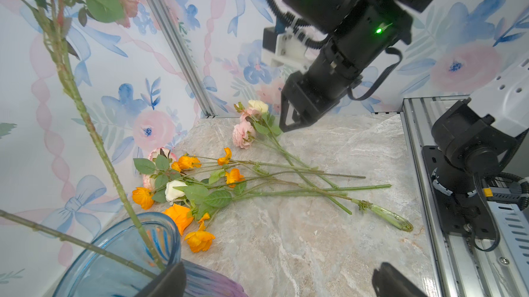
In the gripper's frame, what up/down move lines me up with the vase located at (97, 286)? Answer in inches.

3.4 inches down

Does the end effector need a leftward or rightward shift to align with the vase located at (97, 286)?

left

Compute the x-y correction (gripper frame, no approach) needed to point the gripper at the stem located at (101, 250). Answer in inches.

6.5 inches left, 2.6 inches down

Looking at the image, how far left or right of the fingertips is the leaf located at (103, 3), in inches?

7.2 inches left

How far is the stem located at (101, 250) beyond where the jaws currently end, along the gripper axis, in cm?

7.1 centimeters

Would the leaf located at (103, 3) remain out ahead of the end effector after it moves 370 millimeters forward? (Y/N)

N

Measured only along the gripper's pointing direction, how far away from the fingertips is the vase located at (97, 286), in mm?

52 millimeters

